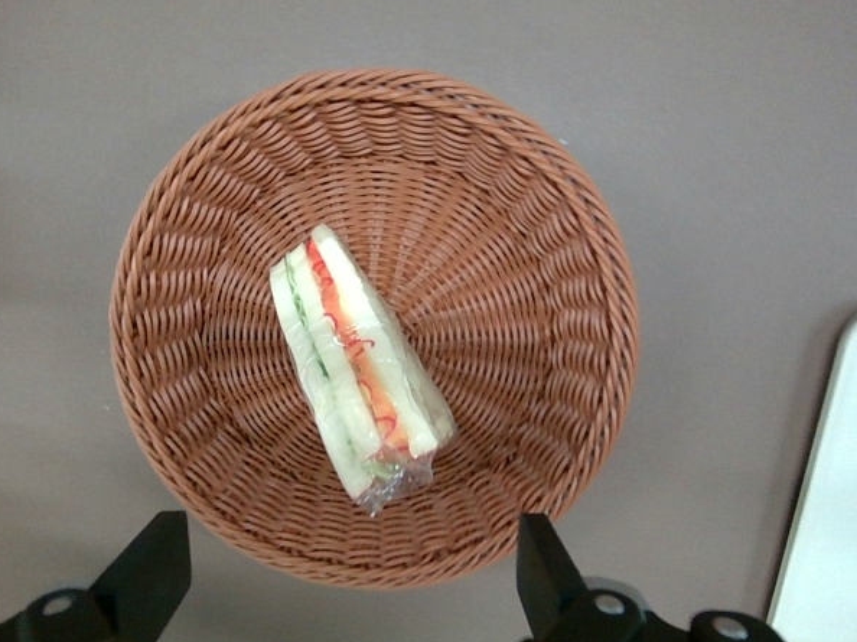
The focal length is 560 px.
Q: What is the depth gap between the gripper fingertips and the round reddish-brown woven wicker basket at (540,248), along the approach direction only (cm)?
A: 18 cm in the pointing direction.
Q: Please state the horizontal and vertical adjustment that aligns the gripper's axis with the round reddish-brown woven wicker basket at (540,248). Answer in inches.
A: It's 4 in right and 3 in up in the gripper's frame.
